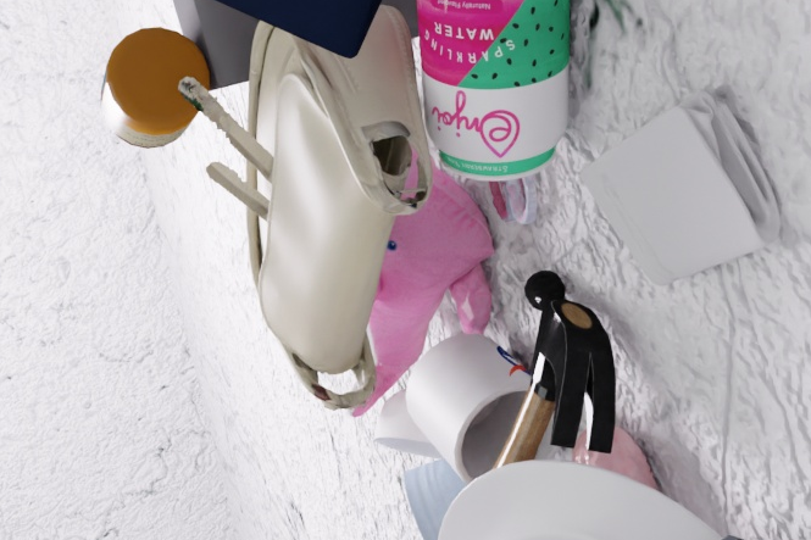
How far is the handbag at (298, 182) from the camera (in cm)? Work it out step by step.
Edge pixels: (254, 33), (372, 394)
Real size ≈ 24.5 cm
Apparent size = sqrt((372 - 254)^2 + (394 - 33)^2) = 380 px
Focal length ≈ 1120 px
Depth = focal length * real size / apparent size = 1120 * 24.5 / 380 = 72.2 cm
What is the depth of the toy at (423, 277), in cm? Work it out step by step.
Edge pixels: (435, 167), (382, 396)
Real size ≈ 19.0 cm
Apparent size = sqrt((435 - 382)^2 + (396 - 167)^2) = 235 px
Depth = focal length * real size / apparent size = 1120 * 19.0 / 235 = 90.6 cm
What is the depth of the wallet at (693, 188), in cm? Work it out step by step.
Edge pixels: (661, 112), (755, 252)
Real size ≈ 8.7 cm
Apparent size = sqrt((755 - 661)^2 + (252 - 112)^2) = 169 px
Depth = focal length * real size / apparent size = 1120 * 8.7 / 169 = 57.7 cm
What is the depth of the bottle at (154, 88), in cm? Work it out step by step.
Edge pixels: (155, 27), (155, 147)
Real size ≈ 8.7 cm
Apparent size = 147 - 27 = 120 px
Depth = focal length * real size / apparent size = 1120 * 8.7 / 120 = 81.2 cm
